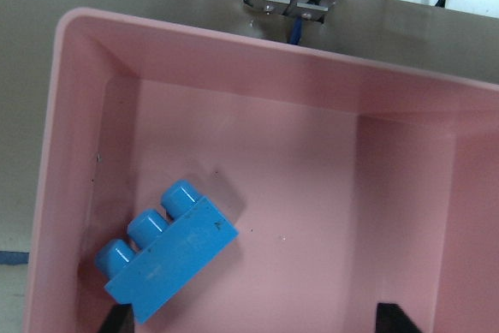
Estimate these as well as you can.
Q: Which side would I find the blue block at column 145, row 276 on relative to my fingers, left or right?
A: Left.
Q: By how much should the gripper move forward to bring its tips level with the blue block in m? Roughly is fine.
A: 0.12 m.
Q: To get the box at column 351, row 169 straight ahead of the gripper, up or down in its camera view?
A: Up.
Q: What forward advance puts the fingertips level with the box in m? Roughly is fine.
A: 0.21 m.
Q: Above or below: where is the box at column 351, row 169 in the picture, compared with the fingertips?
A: Above.
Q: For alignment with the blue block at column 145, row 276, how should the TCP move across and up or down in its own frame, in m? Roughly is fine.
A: Left: 0.07 m, down: 0.04 m.
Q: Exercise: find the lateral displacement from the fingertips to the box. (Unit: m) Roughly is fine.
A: Right: 0.10 m.
